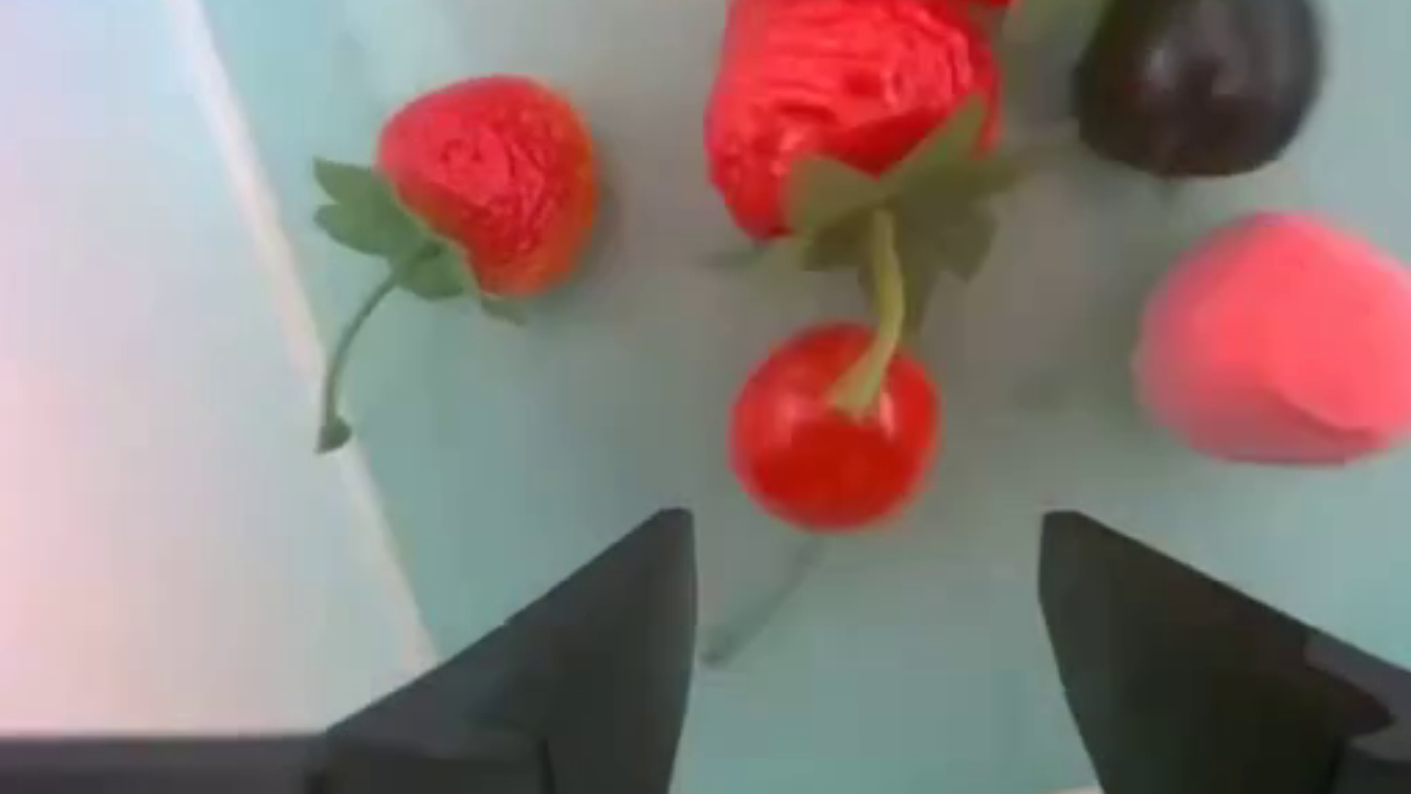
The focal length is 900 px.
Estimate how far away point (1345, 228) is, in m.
0.122
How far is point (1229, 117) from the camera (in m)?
0.102
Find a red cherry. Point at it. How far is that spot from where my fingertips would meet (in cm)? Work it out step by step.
Where the fingertips would meet: pixel (855, 567), depth ~ 10.9 cm
Red cherry: pixel (834, 435), depth ~ 10.6 cm
Forward = object depth - fingertip depth = 10.6 - 10.9 = -0.3 cm
Right of the fingertips ~ -0.3 cm
Down from the fingertips ~ -1.6 cm
Distance = sqrt(forward**2 + right**2 + down**2) = sqrt((-0.3)**2 + (-0.3)**2 + (-1.6)**2) = 1.7 cm
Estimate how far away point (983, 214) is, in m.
0.119
